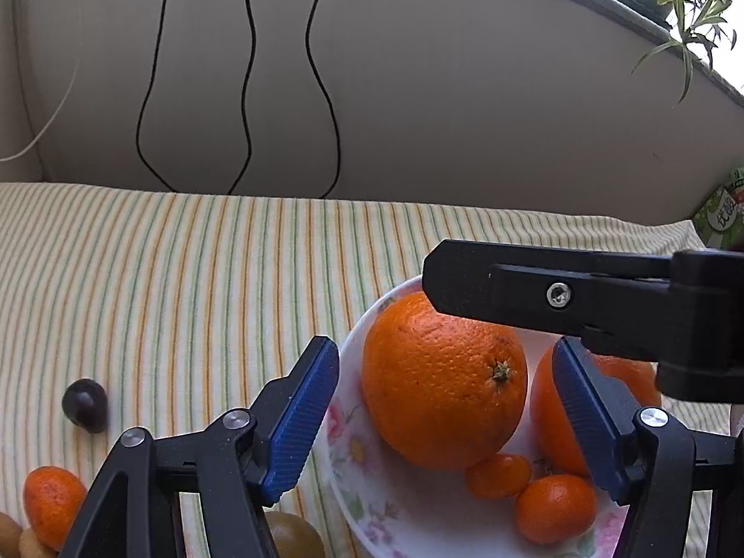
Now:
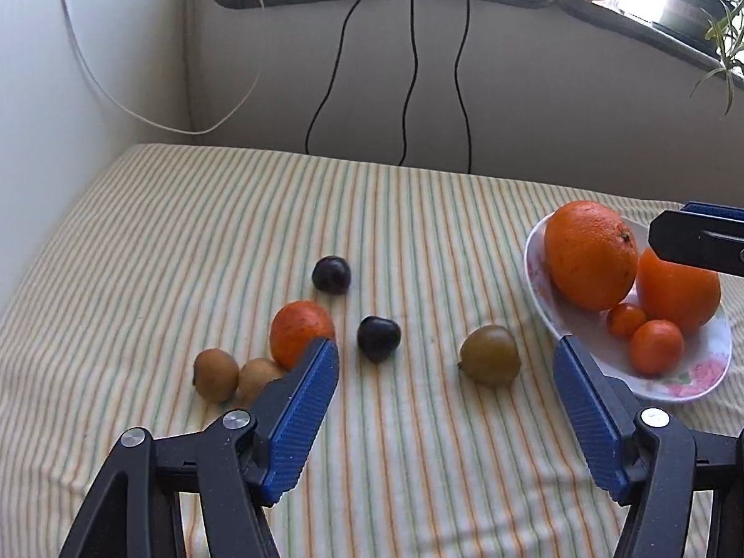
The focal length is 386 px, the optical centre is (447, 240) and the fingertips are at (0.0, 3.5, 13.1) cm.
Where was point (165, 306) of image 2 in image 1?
out of view
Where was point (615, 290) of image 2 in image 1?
[482, 440]
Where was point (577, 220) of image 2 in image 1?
[408, 346]
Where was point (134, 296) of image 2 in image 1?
out of view
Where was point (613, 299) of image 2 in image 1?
[480, 451]
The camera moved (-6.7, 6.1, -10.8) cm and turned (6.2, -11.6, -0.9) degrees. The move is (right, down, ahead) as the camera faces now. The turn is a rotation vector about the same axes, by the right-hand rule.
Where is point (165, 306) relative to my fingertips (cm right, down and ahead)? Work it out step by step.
In image 1: out of view, so can't triangulate
Estimated depth ≈ 18.5 cm
Right of the camera ≈ -17.1 cm
Down from the camera ≈ 4.0 cm
From the fingertips = (right, down, depth) - fingertips = (-17.1, 4.0, 18.5) - (0.0, 3.5, 13.1) = (-17.1, 0.5, 5.4) cm
Between the fingers? no
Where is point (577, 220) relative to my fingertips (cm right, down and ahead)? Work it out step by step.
In image 1: (408, 346)
Lens distortion: small
Without the rotation = (408, 346) rotated by (-6.2, 11.6, 0.9) degrees = (484, 393)
Shift in y = 393 - 220 = 173 px
Pixels from centre = 393 - 240 = 153 px
Depth = (focal length × move down - pixels from centre × move ahead) / shift = (386 × 6.1 - 153 × (-10.8)) / 173 = (2354.6 - (-1652.4)) / 173 = 4007 / 173 = 23.2 cm
Right of the camera ≈ 8.1 cm
Down from the camera ≈ -1.3 cm
From the fingertips = (right, down, depth) - fingertips = (8.1, -1.3, 23.2) - (0.0, 3.5, 13.1) = (8.1, -4.8, 10.1) cm
Between the fingers? no
